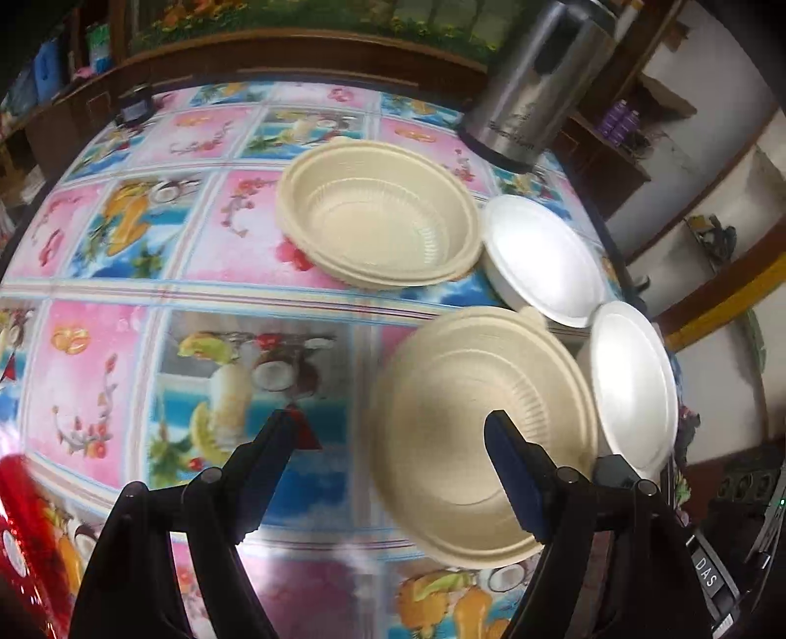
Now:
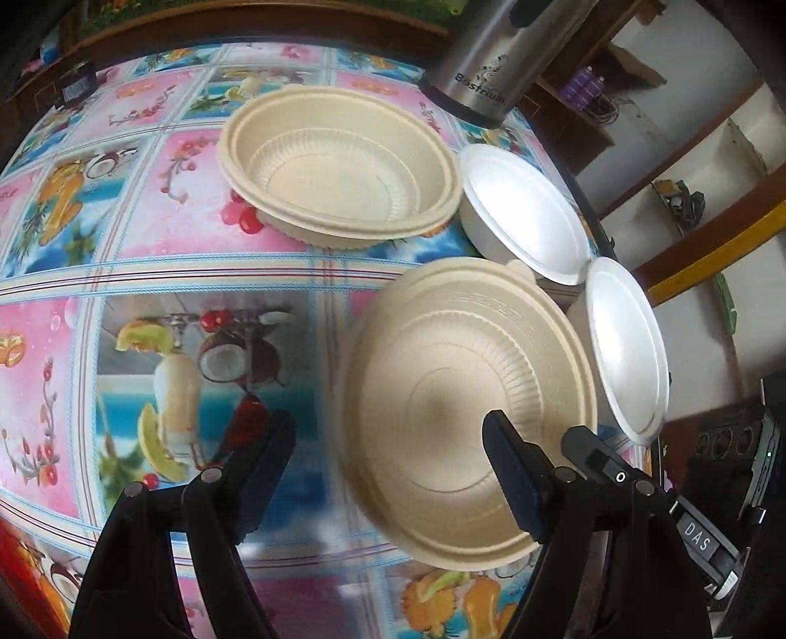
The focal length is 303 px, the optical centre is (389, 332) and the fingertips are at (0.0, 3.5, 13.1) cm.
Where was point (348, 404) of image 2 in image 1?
[375, 419]
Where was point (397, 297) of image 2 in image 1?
[424, 337]
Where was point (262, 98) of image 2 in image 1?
[315, 149]
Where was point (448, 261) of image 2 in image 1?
[469, 309]
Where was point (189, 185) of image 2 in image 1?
[248, 222]
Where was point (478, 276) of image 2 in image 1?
[494, 322]
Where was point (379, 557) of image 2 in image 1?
[386, 552]
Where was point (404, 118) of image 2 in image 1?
[436, 171]
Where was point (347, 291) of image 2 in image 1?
[381, 326]
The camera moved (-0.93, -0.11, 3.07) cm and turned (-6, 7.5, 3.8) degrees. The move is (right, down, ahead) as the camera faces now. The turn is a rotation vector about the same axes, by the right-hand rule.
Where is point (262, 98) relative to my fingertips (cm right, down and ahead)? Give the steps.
In image 1: (315, 149)
Lens distortion: too large to triangulate
Estimated depth: about 13.5 cm
Right of the camera: about -7.9 cm
Down from the camera: about -14.7 cm
From the fingertips = (right, down, depth) - fingertips = (-7.9, -14.7, 13.5) - (0.0, 3.5, 13.1) = (-7.9, -18.2, 0.4) cm
Would closing now pinch that exact spot? no
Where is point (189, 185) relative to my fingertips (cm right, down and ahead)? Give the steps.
In image 1: (248, 222)
Lens distortion: too large to triangulate
Estimated depth: about 15.0 cm
Right of the camera: about -13.1 cm
Down from the camera: about -9.7 cm
From the fingertips = (right, down, depth) - fingertips = (-13.1, -9.7, 15.0) - (0.0, 3.5, 13.1) = (-13.1, -13.2, 1.9) cm
Would closing now pinch that exact spot? no
